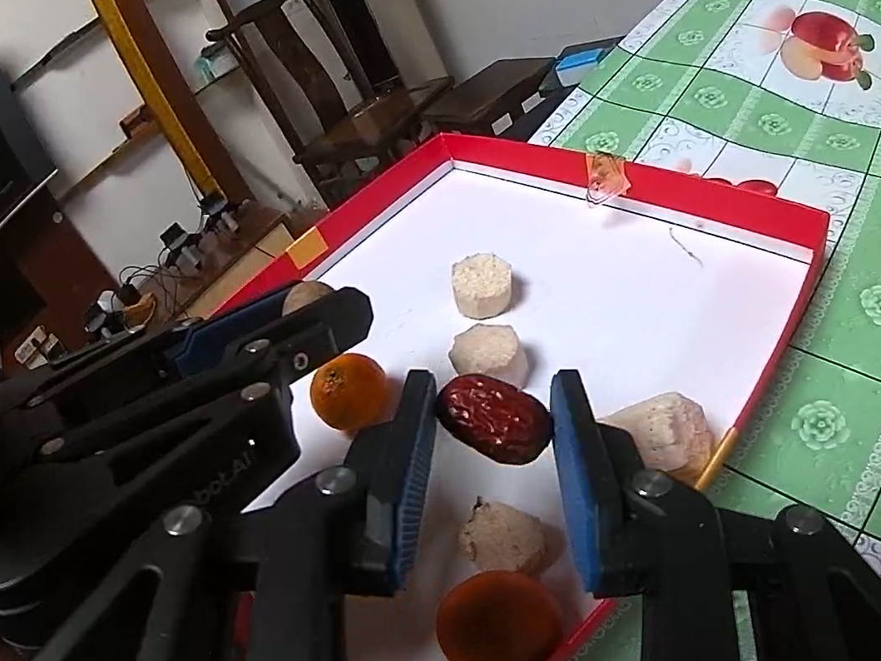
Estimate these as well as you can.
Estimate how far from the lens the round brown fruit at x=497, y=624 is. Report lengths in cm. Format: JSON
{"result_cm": 10.3}
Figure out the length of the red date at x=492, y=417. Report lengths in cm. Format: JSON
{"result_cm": 2.6}
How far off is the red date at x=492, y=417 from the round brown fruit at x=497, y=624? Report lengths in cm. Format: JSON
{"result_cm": 5.7}
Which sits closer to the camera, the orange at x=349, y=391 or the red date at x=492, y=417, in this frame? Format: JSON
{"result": "red date"}
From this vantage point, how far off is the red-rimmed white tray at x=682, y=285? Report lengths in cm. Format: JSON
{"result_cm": 21.1}
